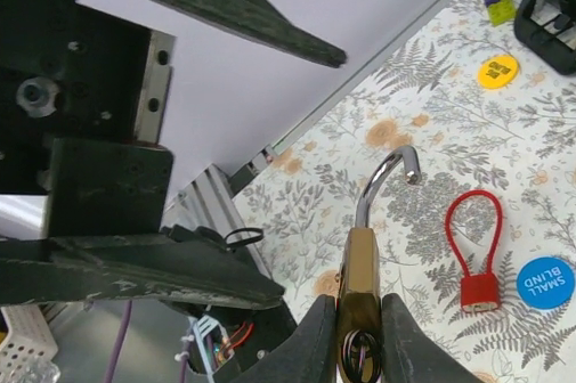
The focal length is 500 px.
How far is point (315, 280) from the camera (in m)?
0.584
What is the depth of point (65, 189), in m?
0.186
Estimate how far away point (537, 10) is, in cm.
60.1
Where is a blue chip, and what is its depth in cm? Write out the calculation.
Pixel: (546, 277)
Edges: (517, 283), (574, 283)
Apparent size = 574 − 517 = 57 px
Real size ≈ 4.8 cm
Depth = focal length × real size ÷ apparent size = 500 × 4.8 ÷ 57 = 42.1 cm
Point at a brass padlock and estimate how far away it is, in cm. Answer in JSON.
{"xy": [358, 299], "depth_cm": 12.6}
